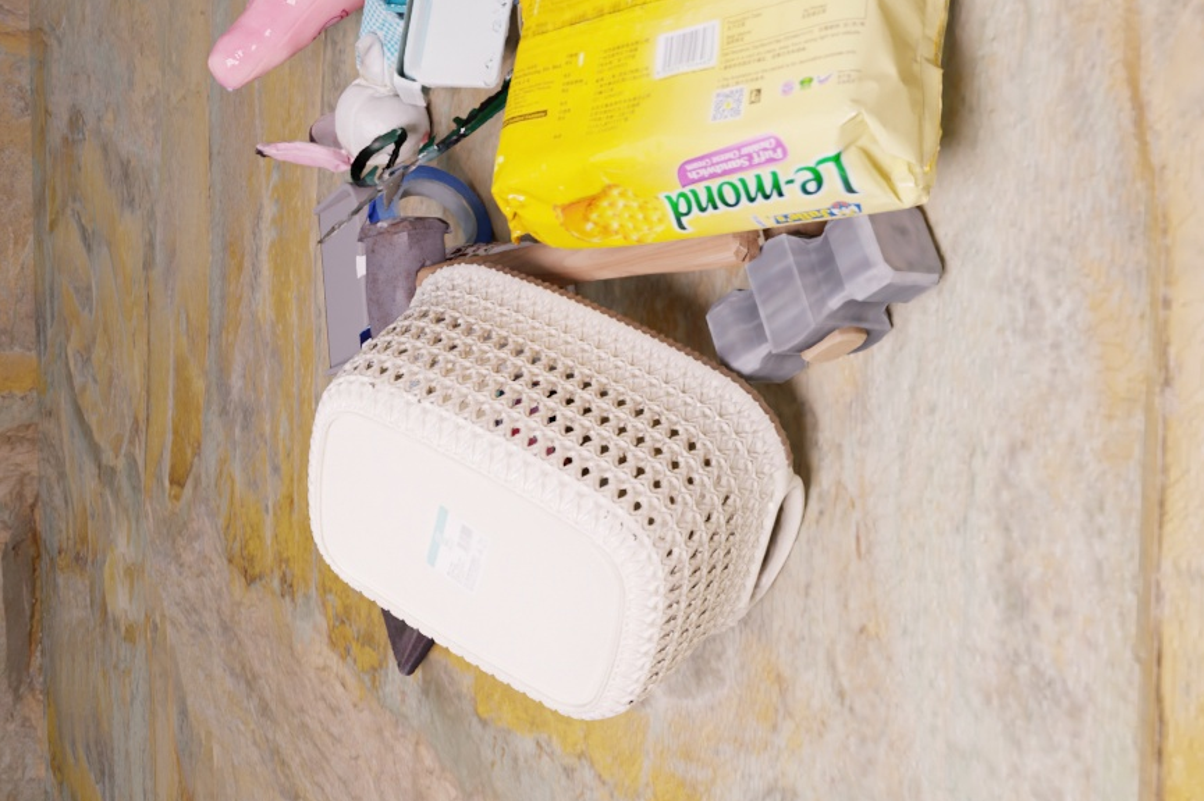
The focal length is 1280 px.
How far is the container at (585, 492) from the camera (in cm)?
67.2
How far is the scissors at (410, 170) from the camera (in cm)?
91.2
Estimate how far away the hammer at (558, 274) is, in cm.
73.5
